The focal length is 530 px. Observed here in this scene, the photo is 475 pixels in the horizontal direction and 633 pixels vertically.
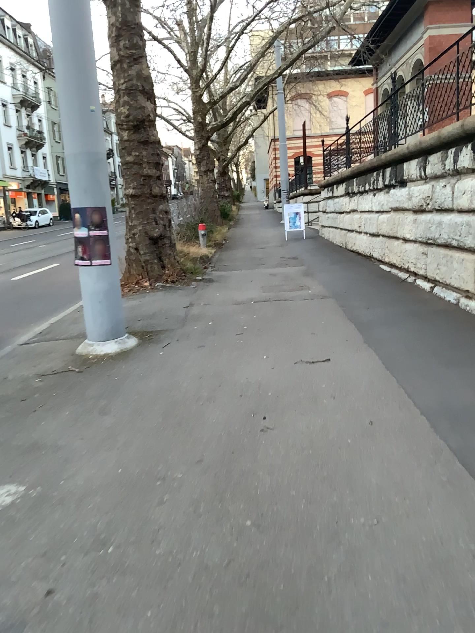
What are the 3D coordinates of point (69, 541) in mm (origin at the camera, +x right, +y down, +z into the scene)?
(-783, 1087, 2469)

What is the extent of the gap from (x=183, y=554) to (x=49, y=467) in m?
1.28

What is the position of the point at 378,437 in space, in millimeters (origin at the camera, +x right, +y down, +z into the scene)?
(863, 779, 3203)

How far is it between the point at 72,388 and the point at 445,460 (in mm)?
3046

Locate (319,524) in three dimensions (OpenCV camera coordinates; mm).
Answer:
(380, 986, 2422)

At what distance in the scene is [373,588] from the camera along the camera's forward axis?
201cm

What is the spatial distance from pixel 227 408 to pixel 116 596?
6.02 ft

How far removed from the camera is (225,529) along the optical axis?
2.45 metres

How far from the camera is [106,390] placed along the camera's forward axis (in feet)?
14.4

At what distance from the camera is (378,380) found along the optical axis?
13.5 feet

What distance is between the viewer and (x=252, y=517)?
253 cm

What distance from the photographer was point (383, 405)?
12.0ft

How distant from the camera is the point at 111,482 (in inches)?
117

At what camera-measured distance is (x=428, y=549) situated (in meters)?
2.19

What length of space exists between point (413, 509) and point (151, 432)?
1.76 metres

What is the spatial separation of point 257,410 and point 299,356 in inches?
47.6

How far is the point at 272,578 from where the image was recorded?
2.11m

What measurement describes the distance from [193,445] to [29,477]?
977 mm
